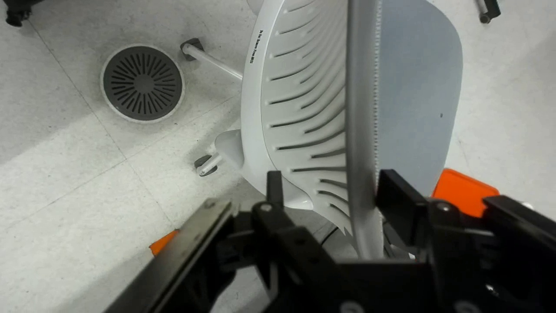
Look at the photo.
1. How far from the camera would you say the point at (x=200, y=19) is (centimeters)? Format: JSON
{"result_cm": 104}
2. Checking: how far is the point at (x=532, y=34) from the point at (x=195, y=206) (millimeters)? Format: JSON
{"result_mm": 1766}
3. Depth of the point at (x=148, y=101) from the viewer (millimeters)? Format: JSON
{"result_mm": 1002}
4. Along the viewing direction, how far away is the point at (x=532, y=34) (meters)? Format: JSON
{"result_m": 1.55}
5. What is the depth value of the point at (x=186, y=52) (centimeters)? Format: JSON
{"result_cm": 103}
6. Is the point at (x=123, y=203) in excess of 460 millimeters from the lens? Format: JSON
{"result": true}
